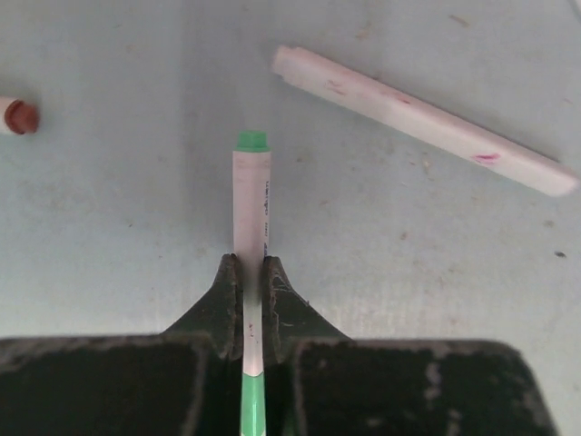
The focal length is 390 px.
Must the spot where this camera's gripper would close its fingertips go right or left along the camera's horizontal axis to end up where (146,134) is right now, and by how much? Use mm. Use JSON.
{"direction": "left", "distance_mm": 44}

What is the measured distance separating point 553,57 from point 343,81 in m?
0.084

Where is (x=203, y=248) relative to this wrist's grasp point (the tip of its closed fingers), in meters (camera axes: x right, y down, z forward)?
(-0.023, -0.006, 0.008)

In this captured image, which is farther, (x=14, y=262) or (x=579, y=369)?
(x=579, y=369)

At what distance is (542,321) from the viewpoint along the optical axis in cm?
17.4

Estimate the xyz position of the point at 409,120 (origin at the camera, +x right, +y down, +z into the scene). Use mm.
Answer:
(44, -36, 148)

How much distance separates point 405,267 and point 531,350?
0.226ft

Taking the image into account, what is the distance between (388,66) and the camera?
152mm

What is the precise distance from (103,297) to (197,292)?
39 millimetres

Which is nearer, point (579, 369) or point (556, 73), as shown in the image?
point (556, 73)

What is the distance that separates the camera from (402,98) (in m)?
0.146

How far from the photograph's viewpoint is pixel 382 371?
0.033m

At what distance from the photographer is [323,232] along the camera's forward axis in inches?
6.28

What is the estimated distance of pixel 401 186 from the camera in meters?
0.159

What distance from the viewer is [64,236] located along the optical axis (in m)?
0.151

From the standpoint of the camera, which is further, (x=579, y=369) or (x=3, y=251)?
(x=579, y=369)

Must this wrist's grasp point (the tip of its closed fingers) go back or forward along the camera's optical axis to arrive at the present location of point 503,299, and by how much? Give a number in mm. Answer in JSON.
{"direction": "forward", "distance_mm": 22}

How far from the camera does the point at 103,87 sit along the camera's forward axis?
14.4cm

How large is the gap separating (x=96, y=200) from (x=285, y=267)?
0.265 feet

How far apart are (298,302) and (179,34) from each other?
0.359ft

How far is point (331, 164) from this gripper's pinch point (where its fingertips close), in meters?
0.049

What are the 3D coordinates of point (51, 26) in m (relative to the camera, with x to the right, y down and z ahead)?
(-0.089, -0.072, 0.139)

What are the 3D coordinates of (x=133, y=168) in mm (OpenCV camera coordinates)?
(-62, -20, 149)

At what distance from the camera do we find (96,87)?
14.3cm

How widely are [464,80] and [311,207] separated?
0.076 meters
